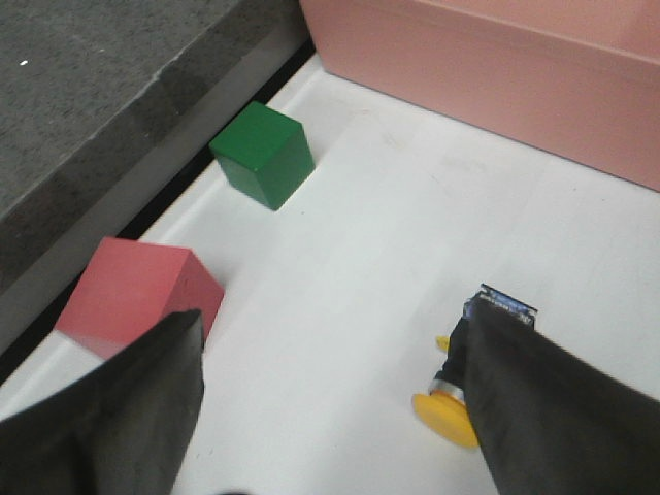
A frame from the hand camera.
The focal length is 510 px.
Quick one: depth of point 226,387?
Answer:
About 29.5 centimetres.
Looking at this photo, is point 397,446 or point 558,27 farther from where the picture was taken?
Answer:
Point 558,27.
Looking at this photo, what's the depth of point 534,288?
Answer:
About 30.0 centimetres.
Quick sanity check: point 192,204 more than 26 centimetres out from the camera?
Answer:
Yes.
